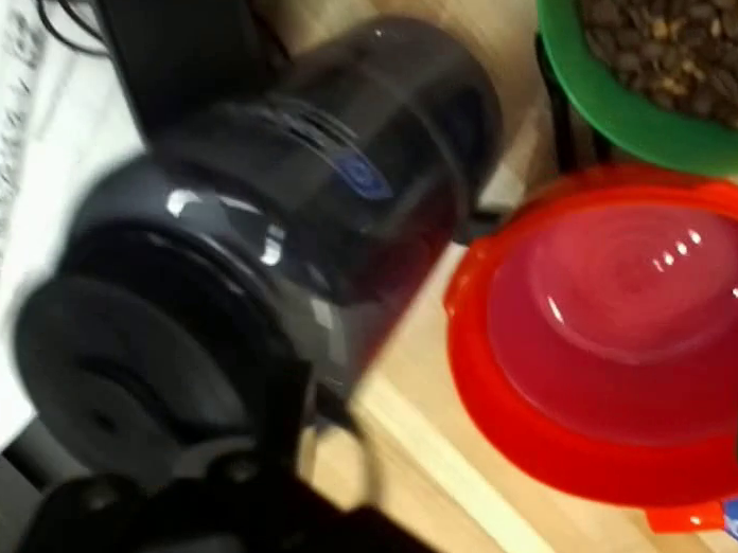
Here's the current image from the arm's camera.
### Please tell me the depth of the red bowl at x=639, y=391 as seen from the camera.
34.2 cm.

### Estimate the real-world distance between pixel x=614, y=551 and the red bowl at x=639, y=391.
13.6 cm.

### Please tell me the depth of pixel x=562, y=456 as seen from the camera.
32.2 cm.

### Of pixel x=639, y=430 and pixel x=296, y=429, is the latter farther from the camera?
No.

### From the camera's point of view, which is nearer: pixel x=614, y=551 or pixel x=366, y=53?
Pixel x=366, y=53.

### Depth to pixel x=31, y=102, please.
37.9 cm.

### Checking: how far is pixel x=681, y=391 from my camera right now?
33.4 cm.

### what's the real distance pixel x=296, y=429 to pixel x=366, y=53
18.1 cm.

